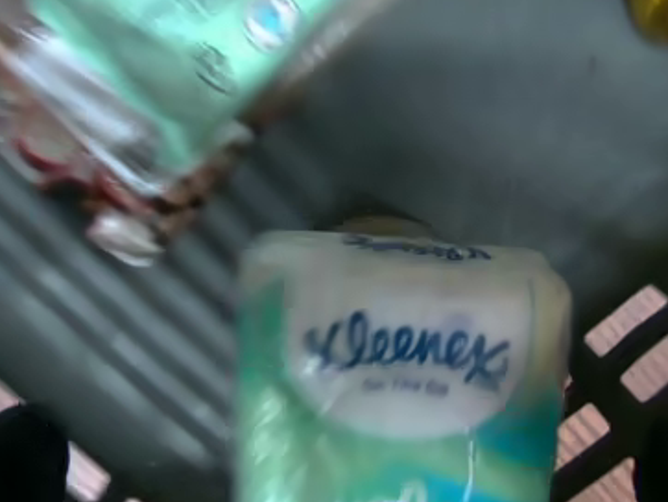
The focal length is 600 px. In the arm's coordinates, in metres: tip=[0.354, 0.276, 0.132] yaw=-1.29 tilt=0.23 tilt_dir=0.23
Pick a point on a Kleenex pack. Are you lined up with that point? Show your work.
Kleenex pack: pixel (397, 394)
Going straight down, the gripper lands at: (338, 440)
Error right in the picture ≈ 0.008 m
Error up in the picture ≈ 0.010 m
Picture right, in the arm's axes = (cos(yaw), sin(yaw)) = (cos(-1.29), sin(-1.29)) = (0.277, -0.961)
Picture up, in the arm's axes = (-sin(yaw), cos(yaw)) = (0.961, 0.277)
Move = error right · picture right + error up · picture up = 0.008 · (0.277, -0.961) + 0.010 · (0.961, 0.277) = (0.012, -0.005) m
Target = tip + move = (0.354, 0.276) + (0.012, -0.005) = (0.366, 0.271) m
Distance to move = √(0.012² + (-0.005)²) = 0.013 m
Lined up (within 0.02 m)? 0.013 < 0.02, so yes
